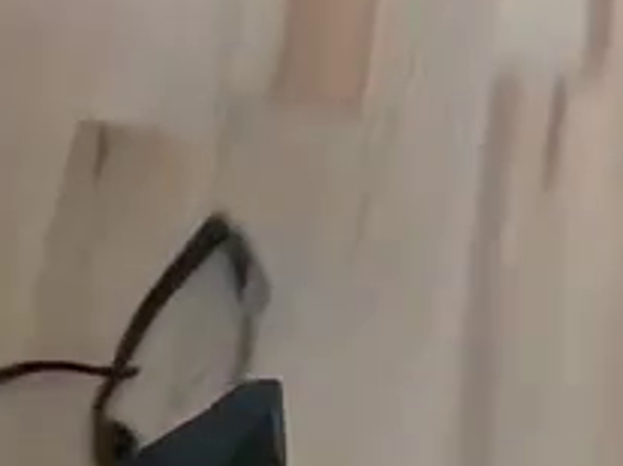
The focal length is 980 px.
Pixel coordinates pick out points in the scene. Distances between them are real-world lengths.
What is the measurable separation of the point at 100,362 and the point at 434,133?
13.3 centimetres

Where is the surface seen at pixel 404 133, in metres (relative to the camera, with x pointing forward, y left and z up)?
(0.336, -0.033, 0.034)

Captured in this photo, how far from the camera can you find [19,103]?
32.3 cm

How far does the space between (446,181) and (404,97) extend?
0.033 m

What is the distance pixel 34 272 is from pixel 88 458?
5.9 centimetres

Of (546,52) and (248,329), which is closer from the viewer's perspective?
(248,329)

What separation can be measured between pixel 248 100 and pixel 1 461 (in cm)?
13.5

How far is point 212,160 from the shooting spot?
1.066 feet

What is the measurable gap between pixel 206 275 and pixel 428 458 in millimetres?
91

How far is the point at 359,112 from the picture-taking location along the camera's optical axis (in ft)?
1.104

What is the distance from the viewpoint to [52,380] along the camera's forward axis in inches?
11.82

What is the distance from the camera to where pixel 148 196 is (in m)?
0.319

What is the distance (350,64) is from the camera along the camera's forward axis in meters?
0.341

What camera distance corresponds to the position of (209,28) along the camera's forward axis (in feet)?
1.109

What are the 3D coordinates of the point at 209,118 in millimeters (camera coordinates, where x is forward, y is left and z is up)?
(329, 32, 37)

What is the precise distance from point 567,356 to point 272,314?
0.099 metres

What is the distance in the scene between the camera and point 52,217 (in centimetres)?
31.4

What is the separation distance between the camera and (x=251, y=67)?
33.6cm

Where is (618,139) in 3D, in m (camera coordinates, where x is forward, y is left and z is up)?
(0.345, -0.112, 0.034)
